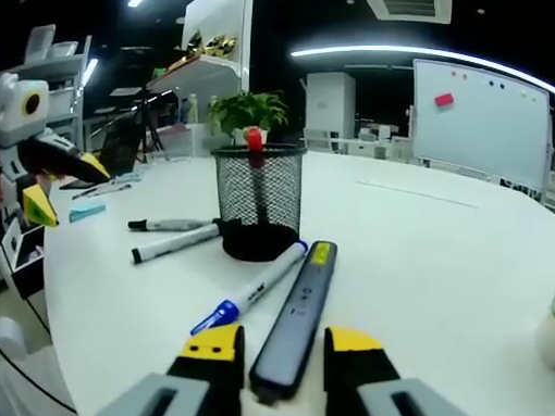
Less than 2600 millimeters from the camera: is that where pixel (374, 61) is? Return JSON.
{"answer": false}
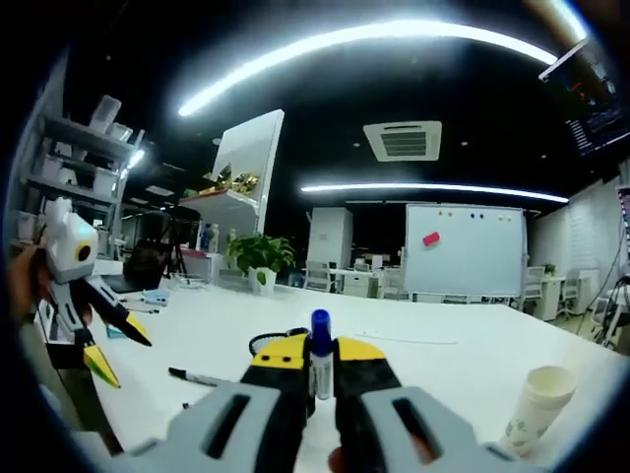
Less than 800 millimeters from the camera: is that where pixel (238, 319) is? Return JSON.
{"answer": true}
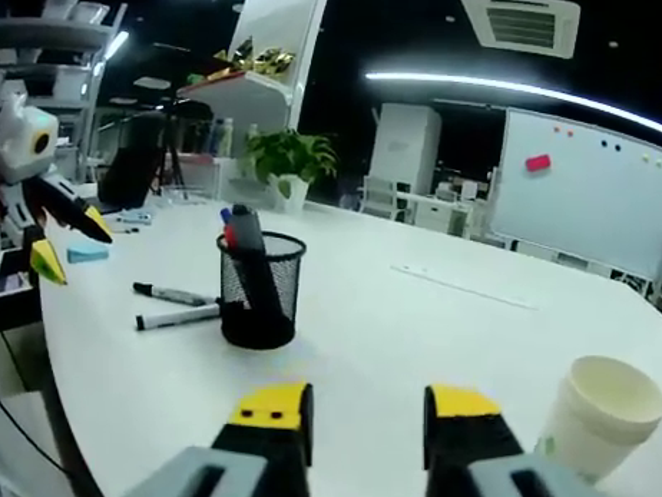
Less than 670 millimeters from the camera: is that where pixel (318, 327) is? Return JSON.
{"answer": true}
